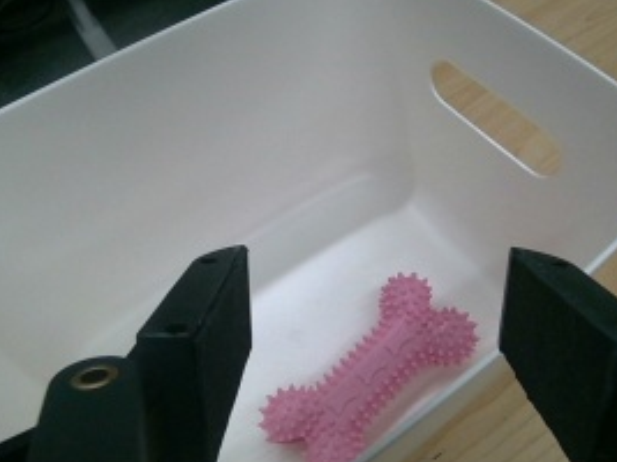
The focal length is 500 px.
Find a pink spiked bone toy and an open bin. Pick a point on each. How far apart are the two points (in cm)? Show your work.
Pink spiked bone toy: pixel (370, 370), depth ≈ 25.0 cm
Open bin: pixel (125, 162), depth ≈ 24.3 cm
Offset in the image plane ≈ 15.7 cm
Depth offset = 25.0 − 24.3 = 0.7 cm
Distance = √(offset in the image plane² + depth offset²) = √(15.7² + 0.7²) = 15.7 cm
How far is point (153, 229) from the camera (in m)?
0.280
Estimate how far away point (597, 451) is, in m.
0.074
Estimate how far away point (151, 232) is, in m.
0.280
